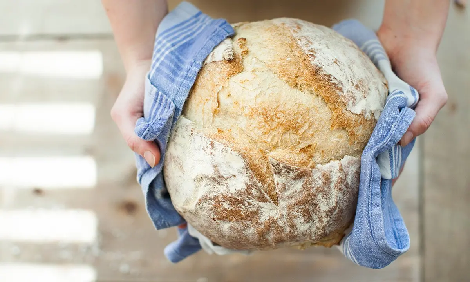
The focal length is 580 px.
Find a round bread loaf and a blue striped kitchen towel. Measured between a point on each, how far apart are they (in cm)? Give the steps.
Round bread loaf: at (274, 136), depth ≈ 58.5 cm
Blue striped kitchen towel: at (380, 164), depth ≈ 61.6 cm
Difference across the image ≈ 11.9 cm
Depth difference = 61.6 − 58.5 = 3.1 cm
Distance = √(difference across the image² + depth difference²) = √(11.9² + 3.1²) = 12.3 cm
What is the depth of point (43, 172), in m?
0.919
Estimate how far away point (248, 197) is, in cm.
58.9
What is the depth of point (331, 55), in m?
0.608
